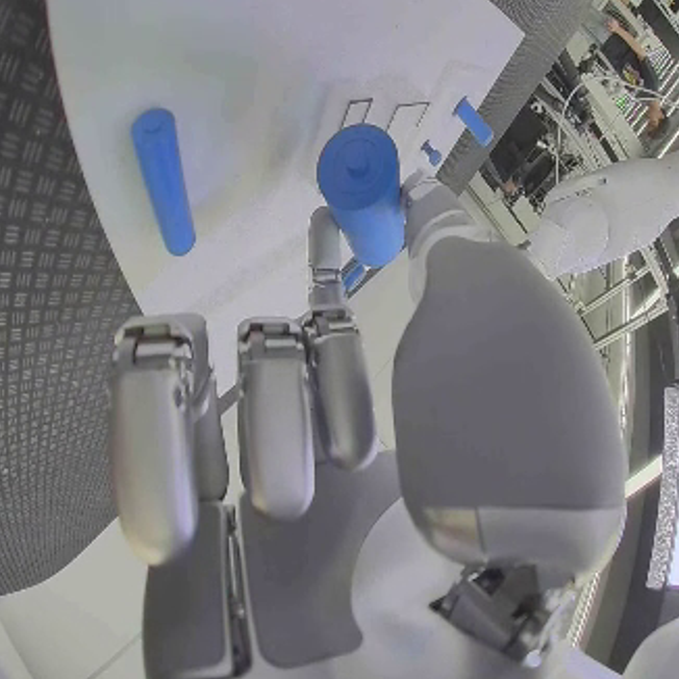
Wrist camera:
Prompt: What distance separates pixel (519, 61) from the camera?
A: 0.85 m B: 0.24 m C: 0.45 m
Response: B: 0.24 m

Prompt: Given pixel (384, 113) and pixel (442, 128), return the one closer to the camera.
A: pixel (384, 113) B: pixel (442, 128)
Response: A: pixel (384, 113)

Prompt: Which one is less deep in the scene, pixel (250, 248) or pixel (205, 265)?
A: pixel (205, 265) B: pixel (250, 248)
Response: A: pixel (205, 265)

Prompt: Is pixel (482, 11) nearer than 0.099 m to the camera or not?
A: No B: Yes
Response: A: No

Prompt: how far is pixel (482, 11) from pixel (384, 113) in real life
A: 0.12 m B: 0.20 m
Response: A: 0.12 m

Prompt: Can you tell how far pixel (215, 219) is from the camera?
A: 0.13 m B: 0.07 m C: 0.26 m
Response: A: 0.13 m

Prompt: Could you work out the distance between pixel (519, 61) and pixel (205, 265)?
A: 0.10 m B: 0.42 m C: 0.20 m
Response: B: 0.42 m

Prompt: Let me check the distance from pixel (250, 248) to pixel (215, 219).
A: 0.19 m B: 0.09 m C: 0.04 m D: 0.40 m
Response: C: 0.04 m

